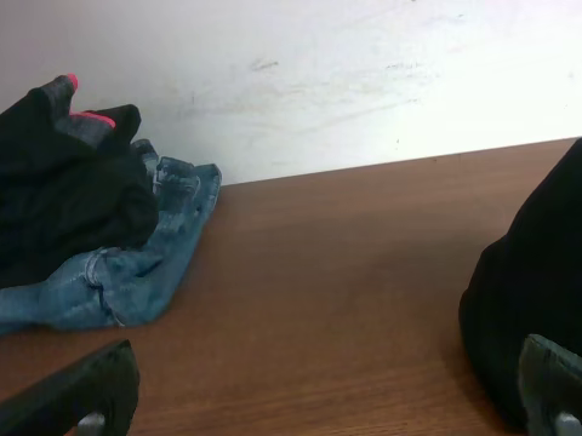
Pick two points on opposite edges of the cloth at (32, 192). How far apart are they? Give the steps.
Real size: about 14.6 cm
Edge pixels: (4, 112), (59, 266)
Size in the image = sqrt((59 - 4)^2 + (266 - 112)^2) = 164 px
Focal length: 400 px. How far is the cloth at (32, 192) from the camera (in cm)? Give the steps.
Depth = focal length * real size / size in the image = 400 * 14.6 / 164 = 35.6 cm
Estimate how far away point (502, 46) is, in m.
0.563
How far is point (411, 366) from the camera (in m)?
0.298
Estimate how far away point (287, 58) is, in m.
0.550
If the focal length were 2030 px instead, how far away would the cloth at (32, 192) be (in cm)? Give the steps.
Depth = focal length * real size / size in the image = 2030 * 14.6 / 164 = 180.7 cm
